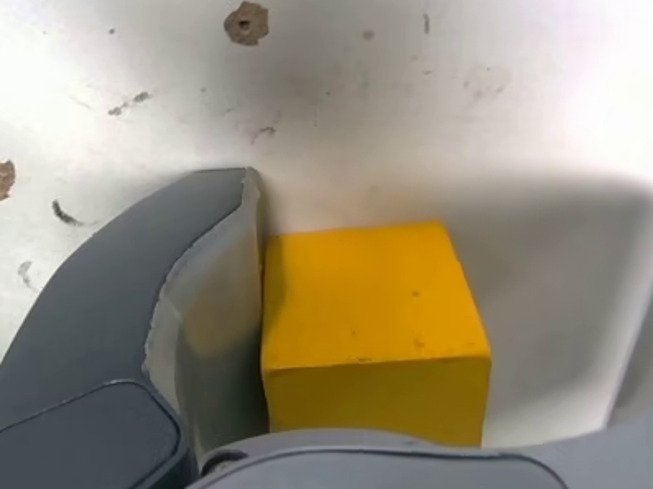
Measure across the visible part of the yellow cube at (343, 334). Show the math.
True size ~ 3.9 cm
Endpoints: (263, 334), (486, 334)
Size in pixels = 486 - 263 = 223 px
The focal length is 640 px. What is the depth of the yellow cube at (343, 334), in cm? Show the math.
Distance = focal length * true size / size in pixels = 640 * 3.9 / 223 = 11.2 cm
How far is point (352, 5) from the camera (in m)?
0.115
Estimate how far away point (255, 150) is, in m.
0.132
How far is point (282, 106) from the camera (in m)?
0.127
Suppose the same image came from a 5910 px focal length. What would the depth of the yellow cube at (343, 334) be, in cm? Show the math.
Distance = focal length * true size / size in pixels = 5910 * 3.9 / 223 = 103.4 cm
